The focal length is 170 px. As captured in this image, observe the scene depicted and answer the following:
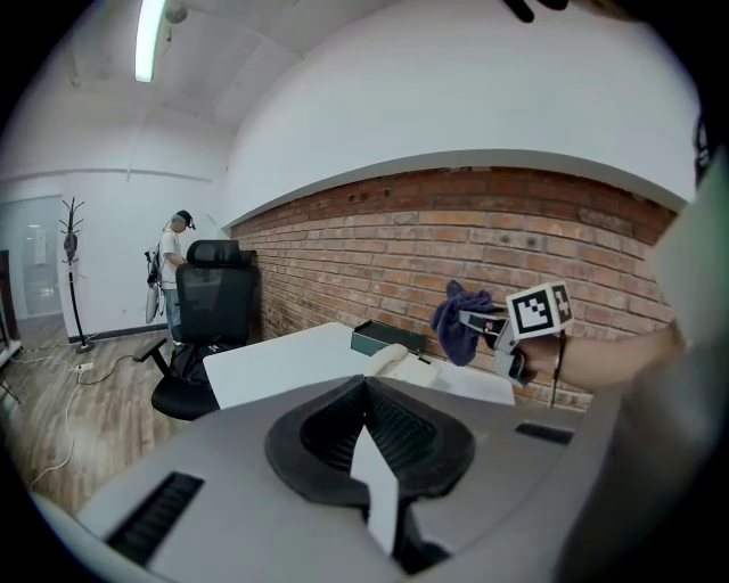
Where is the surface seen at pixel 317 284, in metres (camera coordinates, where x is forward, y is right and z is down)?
(0.959, -0.269, -0.042)

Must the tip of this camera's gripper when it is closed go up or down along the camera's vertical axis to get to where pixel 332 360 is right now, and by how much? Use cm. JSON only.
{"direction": "down", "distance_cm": 17.4}

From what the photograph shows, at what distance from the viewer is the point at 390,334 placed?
2.051 feet

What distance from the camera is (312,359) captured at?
0.532m

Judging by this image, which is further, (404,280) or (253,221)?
(253,221)

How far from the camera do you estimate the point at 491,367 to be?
484mm

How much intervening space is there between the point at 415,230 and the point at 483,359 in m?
0.523

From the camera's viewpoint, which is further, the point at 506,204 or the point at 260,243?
the point at 260,243

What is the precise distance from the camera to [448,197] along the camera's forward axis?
52.6 centimetres

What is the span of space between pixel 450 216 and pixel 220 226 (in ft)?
9.553

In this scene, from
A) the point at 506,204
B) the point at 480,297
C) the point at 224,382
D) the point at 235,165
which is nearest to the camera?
the point at 480,297

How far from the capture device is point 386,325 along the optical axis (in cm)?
70.9

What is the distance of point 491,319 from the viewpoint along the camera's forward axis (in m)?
0.249

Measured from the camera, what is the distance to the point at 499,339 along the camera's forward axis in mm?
222

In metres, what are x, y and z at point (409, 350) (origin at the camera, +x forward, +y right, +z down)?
(0.521, 0.143, 0.187)

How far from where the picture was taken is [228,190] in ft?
5.827

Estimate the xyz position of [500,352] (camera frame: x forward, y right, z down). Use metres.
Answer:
(0.235, 0.228, 0.102)

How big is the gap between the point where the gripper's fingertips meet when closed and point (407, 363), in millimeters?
384

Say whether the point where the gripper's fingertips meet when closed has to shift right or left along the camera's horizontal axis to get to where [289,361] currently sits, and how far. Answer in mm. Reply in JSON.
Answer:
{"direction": "left", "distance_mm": 245}

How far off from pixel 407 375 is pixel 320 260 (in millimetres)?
738

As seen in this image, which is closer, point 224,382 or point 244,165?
point 224,382

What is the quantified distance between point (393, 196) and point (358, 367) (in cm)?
65.7

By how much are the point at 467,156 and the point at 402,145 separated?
20.9 cm

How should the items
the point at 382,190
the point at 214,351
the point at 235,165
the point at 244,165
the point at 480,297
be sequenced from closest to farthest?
the point at 480,297 < the point at 382,190 < the point at 214,351 < the point at 244,165 < the point at 235,165

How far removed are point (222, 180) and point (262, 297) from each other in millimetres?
2191

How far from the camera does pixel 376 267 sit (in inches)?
28.44

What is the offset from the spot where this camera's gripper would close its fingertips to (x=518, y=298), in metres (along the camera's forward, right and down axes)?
(0.082, 0.206, -0.043)
